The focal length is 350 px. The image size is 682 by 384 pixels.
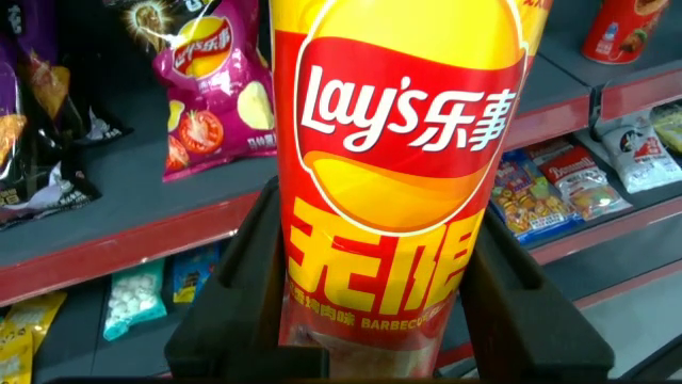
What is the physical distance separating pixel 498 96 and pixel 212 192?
346 millimetres

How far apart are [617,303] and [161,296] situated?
1.43m

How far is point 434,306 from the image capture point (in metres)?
0.10

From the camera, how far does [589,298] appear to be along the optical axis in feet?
3.65

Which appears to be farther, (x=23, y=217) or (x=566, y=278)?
(x=566, y=278)

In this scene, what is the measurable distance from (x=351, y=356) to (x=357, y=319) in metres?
0.02

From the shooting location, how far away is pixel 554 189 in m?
0.82

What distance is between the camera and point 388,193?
3.26 inches

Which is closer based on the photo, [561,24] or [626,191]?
[561,24]

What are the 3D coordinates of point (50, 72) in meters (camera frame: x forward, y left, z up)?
(0.407, 0.350, 0.149)

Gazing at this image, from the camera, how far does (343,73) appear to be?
74mm

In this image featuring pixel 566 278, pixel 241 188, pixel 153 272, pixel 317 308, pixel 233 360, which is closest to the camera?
pixel 233 360

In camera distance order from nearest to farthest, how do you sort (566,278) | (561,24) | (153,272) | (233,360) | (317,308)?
(233,360) < (317,308) < (561,24) < (153,272) < (566,278)

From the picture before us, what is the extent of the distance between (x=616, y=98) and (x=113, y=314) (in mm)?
941

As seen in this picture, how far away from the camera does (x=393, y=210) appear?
3.34 inches

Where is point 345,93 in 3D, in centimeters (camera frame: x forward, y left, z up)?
(7.5, 0.0, 2.3)

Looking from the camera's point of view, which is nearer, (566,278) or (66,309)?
(66,309)

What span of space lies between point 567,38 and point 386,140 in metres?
0.56

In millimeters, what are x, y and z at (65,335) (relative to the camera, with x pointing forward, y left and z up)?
(727, 593, -294)

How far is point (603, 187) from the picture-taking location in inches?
32.32

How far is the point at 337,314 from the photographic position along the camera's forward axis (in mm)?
102

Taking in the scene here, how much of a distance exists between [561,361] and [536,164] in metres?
0.90

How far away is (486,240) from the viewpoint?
0.11 meters
